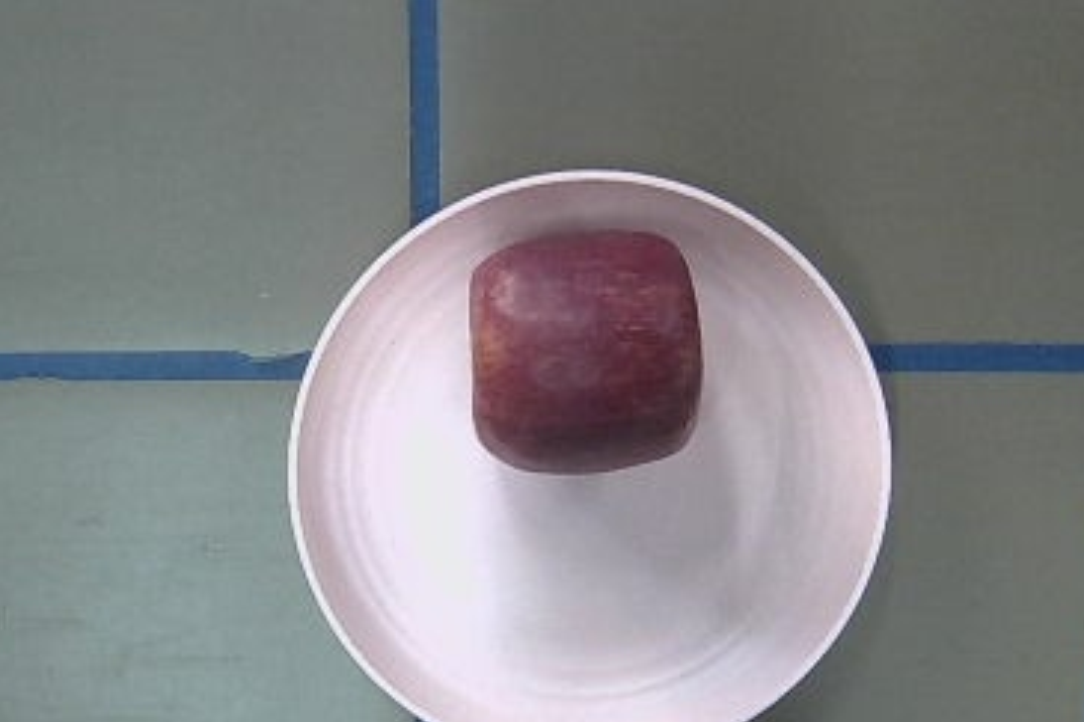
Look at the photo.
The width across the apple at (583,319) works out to 6 cm.
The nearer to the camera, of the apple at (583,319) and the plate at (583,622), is the apple.
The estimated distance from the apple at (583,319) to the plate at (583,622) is 13 cm.
